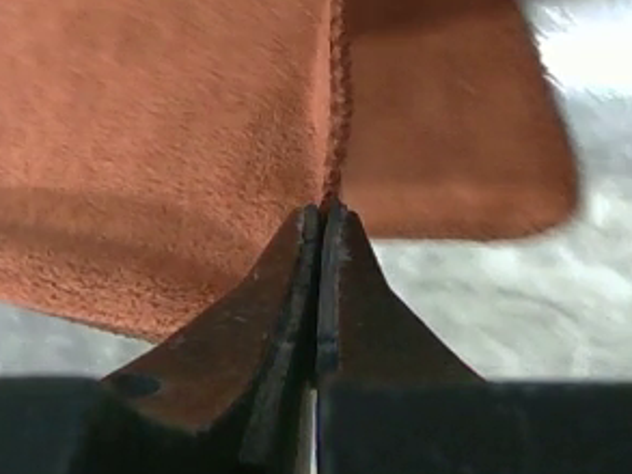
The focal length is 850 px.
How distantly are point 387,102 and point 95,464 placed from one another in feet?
0.667

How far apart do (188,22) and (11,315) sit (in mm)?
343

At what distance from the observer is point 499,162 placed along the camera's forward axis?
9.01 inches

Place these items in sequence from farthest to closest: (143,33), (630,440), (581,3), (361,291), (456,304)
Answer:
(456,304)
(143,33)
(581,3)
(361,291)
(630,440)

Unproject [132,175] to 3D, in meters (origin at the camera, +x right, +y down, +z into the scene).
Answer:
(-0.051, -0.018, 0.239)

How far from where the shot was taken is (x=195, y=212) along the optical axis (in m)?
0.219

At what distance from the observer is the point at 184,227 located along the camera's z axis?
0.220 metres

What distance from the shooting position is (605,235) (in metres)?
0.225

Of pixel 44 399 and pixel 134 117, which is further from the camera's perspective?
pixel 134 117

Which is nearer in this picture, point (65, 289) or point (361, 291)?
point (361, 291)

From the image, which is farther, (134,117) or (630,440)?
(134,117)

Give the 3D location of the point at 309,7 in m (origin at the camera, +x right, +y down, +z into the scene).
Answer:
(-0.002, -0.061, 0.221)

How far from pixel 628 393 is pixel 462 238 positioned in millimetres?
224

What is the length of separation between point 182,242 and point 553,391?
0.620 feet

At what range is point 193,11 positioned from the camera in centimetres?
24.2

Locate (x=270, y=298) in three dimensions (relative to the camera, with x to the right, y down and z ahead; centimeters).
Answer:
(-0.5, 0.7, 10.3)

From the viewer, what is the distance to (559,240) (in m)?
0.236

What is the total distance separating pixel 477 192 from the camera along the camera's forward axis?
237 mm

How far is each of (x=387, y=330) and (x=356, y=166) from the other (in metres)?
0.157

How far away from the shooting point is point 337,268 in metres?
0.114

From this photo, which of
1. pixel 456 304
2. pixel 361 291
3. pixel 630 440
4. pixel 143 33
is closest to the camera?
pixel 630 440

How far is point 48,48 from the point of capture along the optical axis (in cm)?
27.6
